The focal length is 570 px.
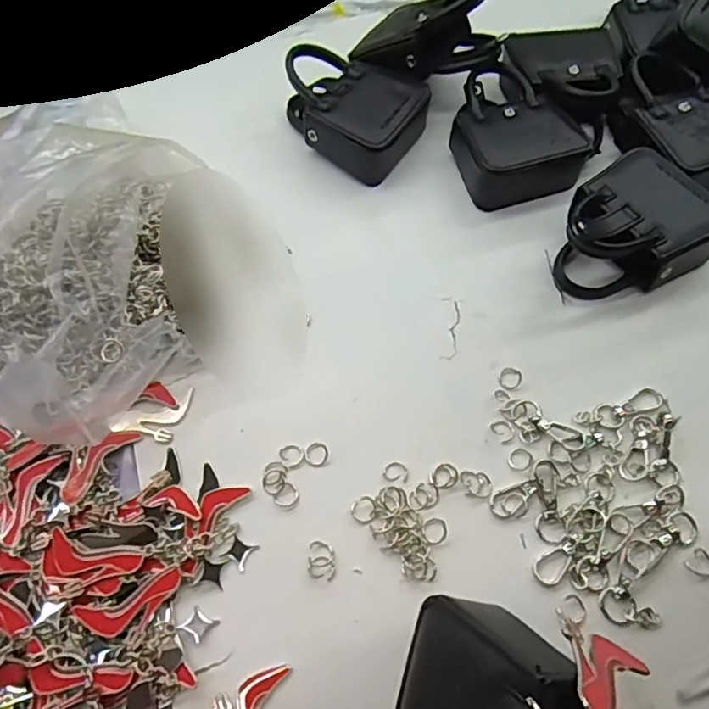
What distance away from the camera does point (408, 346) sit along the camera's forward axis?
1.090 feet

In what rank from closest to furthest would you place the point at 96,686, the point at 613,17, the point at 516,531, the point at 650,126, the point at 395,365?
the point at 96,686, the point at 516,531, the point at 395,365, the point at 650,126, the point at 613,17

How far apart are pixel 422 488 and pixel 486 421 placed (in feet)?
0.17

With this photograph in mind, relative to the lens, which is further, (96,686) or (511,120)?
(511,120)

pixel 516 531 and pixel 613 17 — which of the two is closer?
pixel 516 531

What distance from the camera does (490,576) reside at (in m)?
0.27

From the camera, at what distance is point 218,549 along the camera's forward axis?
0.900 ft

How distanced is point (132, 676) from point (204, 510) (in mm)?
74

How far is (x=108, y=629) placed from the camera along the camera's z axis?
9.94 inches

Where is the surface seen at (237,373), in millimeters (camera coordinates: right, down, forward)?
(-66, 11, 323)

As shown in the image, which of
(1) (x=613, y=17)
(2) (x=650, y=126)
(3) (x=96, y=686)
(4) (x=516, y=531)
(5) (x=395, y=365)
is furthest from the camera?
(1) (x=613, y=17)

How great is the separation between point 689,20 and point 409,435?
12.92 inches

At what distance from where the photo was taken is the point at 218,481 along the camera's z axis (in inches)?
11.46

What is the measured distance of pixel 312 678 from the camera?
25.0 cm

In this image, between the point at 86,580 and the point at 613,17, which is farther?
the point at 613,17

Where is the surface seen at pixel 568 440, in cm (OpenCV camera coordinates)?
(11.1, 4.5, 29.7)

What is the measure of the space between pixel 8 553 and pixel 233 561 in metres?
0.11

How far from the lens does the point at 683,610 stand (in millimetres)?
257

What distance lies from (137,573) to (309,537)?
80 millimetres

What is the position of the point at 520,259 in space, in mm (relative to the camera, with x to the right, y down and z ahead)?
(104, -60, 361)

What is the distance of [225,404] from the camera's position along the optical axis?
0.32m

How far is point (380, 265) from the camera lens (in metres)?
0.36

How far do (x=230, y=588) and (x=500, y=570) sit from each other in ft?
0.42
